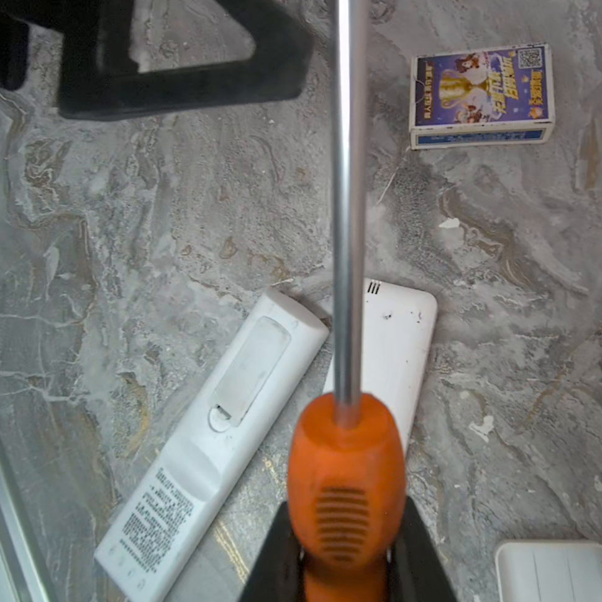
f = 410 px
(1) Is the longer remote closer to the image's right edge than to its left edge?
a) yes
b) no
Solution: b
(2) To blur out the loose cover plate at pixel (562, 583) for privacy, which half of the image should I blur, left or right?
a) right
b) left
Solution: a
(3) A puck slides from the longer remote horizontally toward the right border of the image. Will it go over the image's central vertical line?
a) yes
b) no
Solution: a
